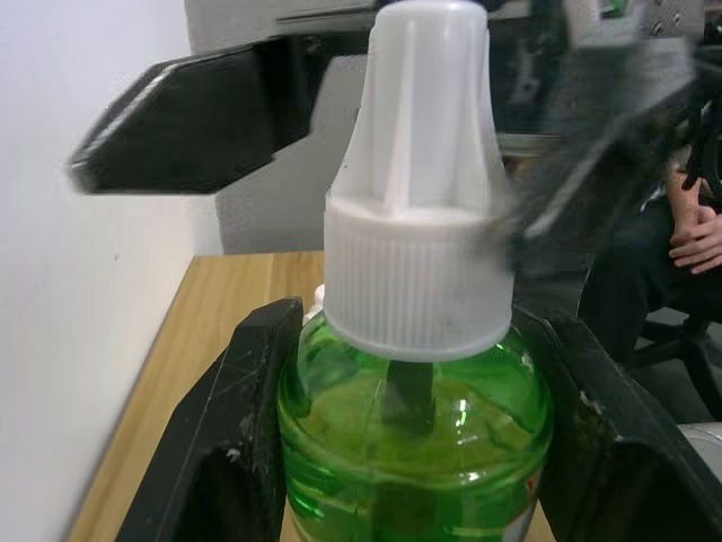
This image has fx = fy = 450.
(1) Which has the larger distance to the camera, the spot at pixel column 98, row 482 or the ribbed white cap at column 420, row 225?
Solution: spot at pixel column 98, row 482
(2) Based on this photo, what's the distance between the ribbed white cap at column 420, row 225 and the spot at pixel column 333, row 34 (centimeters)?
Solution: 7.8
(3) What is the depth separation between the spot at pixel column 381, row 492 and the spot at pixel column 119, row 387, the farther of the two (centimeters)?
Solution: 28.3
(4) Between the spot at pixel column 166, row 315 and the spot at pixel column 228, row 171, what's closest to the camera?
Solution: spot at pixel column 228, row 171
(5) Less than 8 centimetres from the camera: is that where the spot at pixel column 283, row 133 is? Answer yes or no.
Solution: No
(6) How far does the camera sit from the spot at pixel column 333, row 34 (centimeters)?
Solution: 11.1
(7) Q: distance between the spot at pixel column 381, row 492 and the spot at pixel column 166, row 315 (centimeters)?
Solution: 44.3
